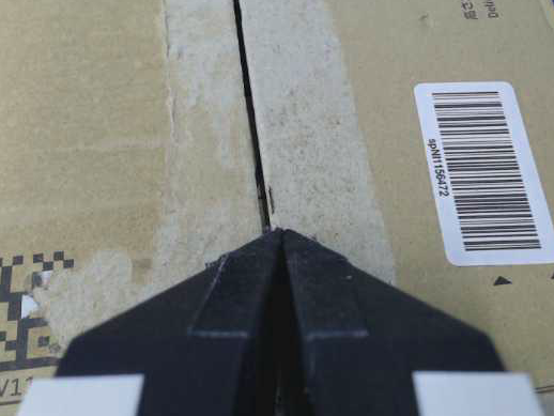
| direct distance the point at [20, 134]–the point at [337, 121] (centimeters) | 8.4 |
| direct distance the point at [126, 48]–the point at [174, 148] (centimeters) | 4.0 |
| direct distance the point at [216, 171]–the point at [409, 94] (centimeters) | 5.7 |
| measured depth of the point at [20, 134] (centimeters) | 18.5 |
| depth at the point at [216, 171] (centimeters) | 17.8 |
| the point at [337, 121] observed depth (centimeters) | 18.4 |
| depth at the point at [335, 107] (centimeters) | 18.6 |
